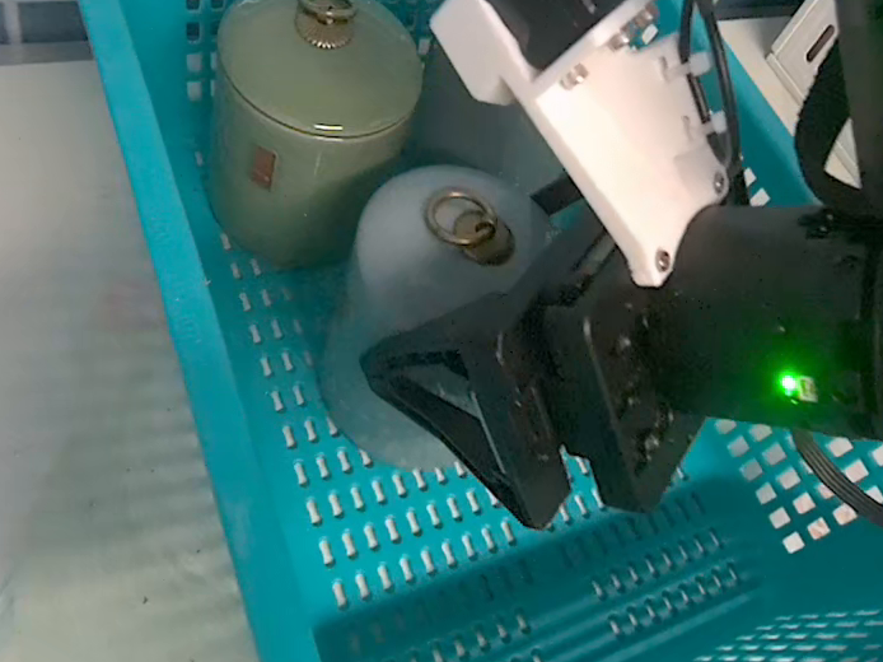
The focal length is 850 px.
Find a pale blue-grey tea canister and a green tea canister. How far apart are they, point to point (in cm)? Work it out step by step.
Pale blue-grey tea canister: pixel (420, 262), depth: about 28.5 cm
Green tea canister: pixel (305, 144), depth: about 32.0 cm
Gap across the image: about 6.1 cm
Depth gap = 32.0 - 28.5 = 3.5 cm
Total distance = sqrt(gap across the image^2 + depth gap^2) = sqrt(6.1^2 + 3.5^2) = 7.0 cm
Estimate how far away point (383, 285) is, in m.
0.286
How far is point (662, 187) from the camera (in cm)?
21.4
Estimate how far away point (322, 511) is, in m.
0.329
